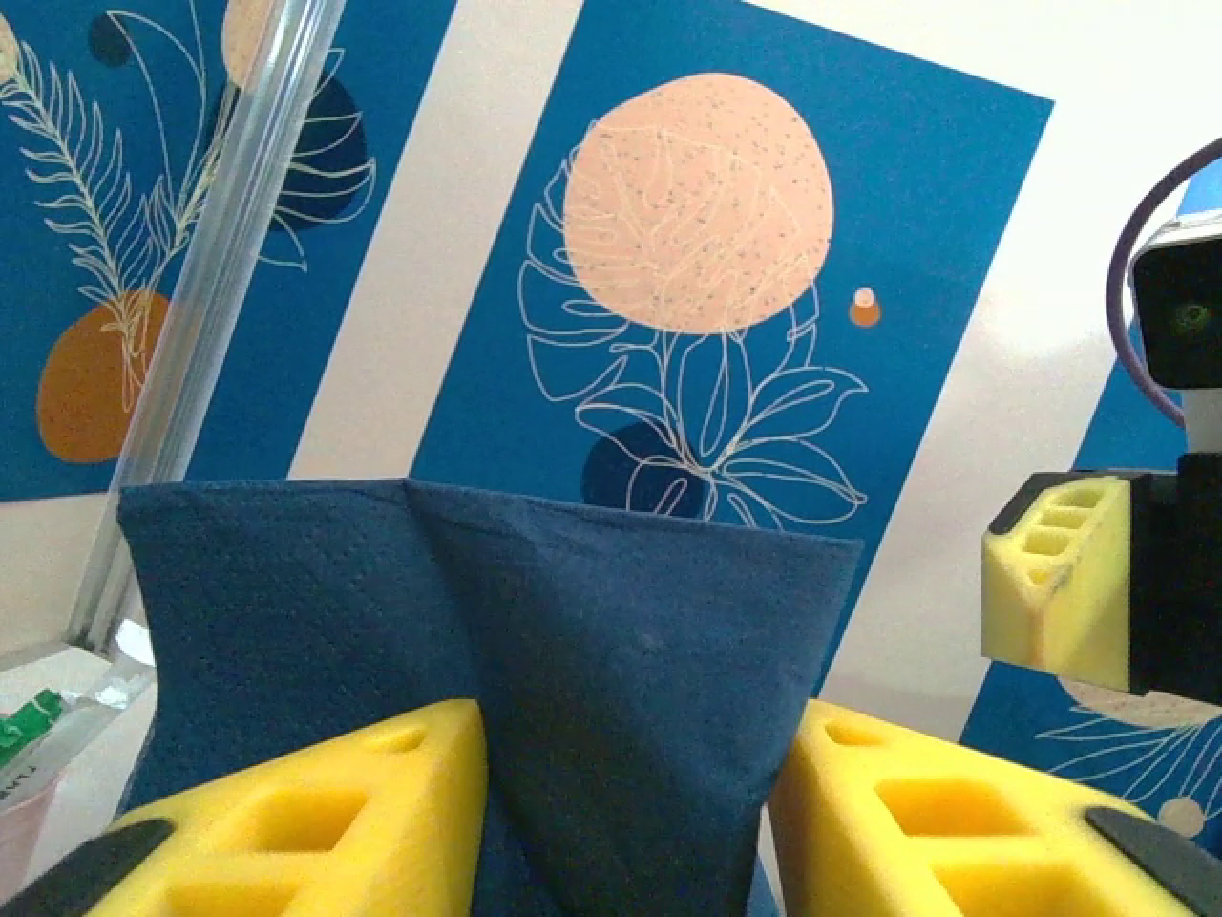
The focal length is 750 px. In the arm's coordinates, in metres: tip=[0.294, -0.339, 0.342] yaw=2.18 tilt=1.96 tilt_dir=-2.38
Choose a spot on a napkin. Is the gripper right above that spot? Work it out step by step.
Napkin: at (629, 648)
Where the gripper would land: (575, 875)
Offset right in the image ≈ -0.004 m
Offset up in the image ≈ -0.011 m, after correcting for the viewing angle (in raw pixels, the point is above the landing spot)
Image right, in the arm's axes = (cos(yaw), sin(yaw)) = (cos(2.18), sin(2.18)) = (-0.572, 0.820)
Image up, in the arm's axes = (-sin(yaw), cos(yaw)) = (-0.820, -0.572)
Move = offset right × image right + offset up × image up = -0.004 × (-0.572, 0.820) + (-0.011) × (-0.820, -0.572) = (0.011, 0.003) m
New position = tip + move = (0.294, -0.339) + (0.011, 0.003) = (0.305, -0.336) m
Distance to move = √(0.011² + 0.003²) = 0.011 m
Lined up (within 0.02 m)? 0.011 < 0.02, so yes
